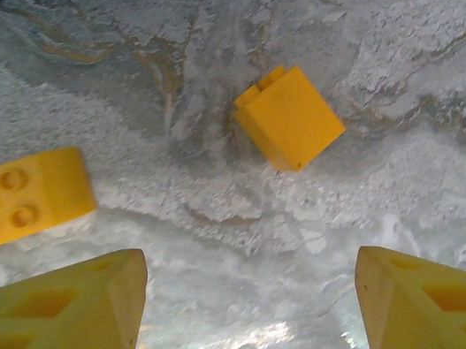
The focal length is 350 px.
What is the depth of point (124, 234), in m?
0.17
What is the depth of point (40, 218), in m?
0.14
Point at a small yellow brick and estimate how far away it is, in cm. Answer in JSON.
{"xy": [289, 118], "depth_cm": 15.6}
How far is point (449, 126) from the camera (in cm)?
21.1
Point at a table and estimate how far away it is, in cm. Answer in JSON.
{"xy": [417, 57], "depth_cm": 20.9}
